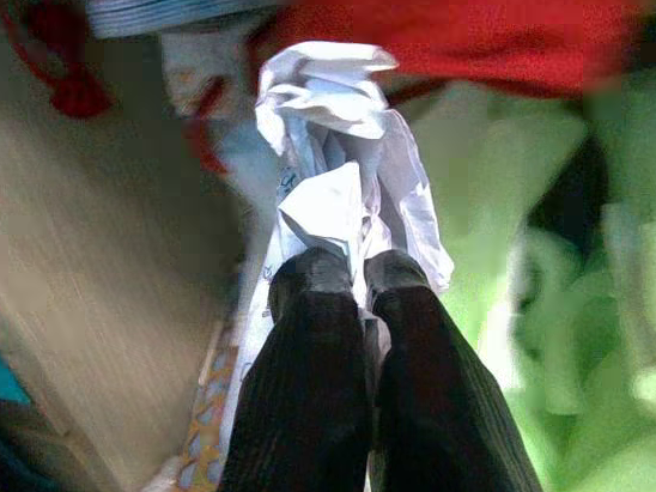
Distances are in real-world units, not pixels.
Euclidean distance the spot at column 22, row 366 to the spot at column 40, row 159: 21.1cm.
point-to-point distance the spot at column 347, row 162–the spot at column 465, row 353: 5.1cm.
depth of the spot at column 453, row 329: 7.2cm.
farther-by the spot at column 40, row 159 vs the spot at column 365, row 144: 38.8cm.
farthest of the spot at column 465, row 353 and the spot at column 347, row 162: The spot at column 347, row 162.
depth at the spot at column 405, row 322: 7.3cm.
the spot at column 22, row 366 depth estimate: 47.5cm.
